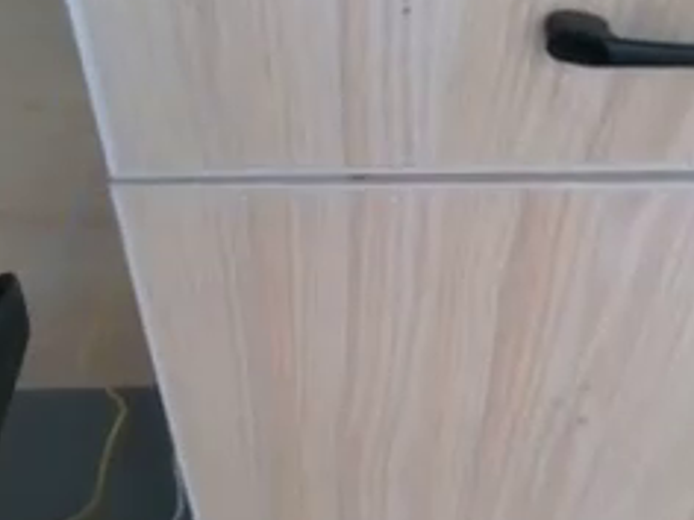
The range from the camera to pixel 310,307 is 46 cm.
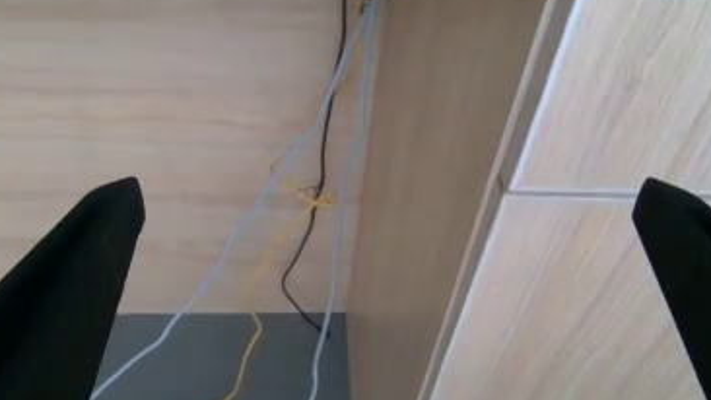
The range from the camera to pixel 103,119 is 91 cm.
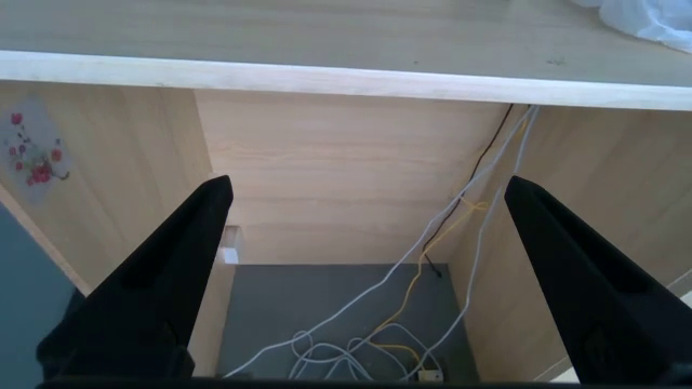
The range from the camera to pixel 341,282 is 118 cm.
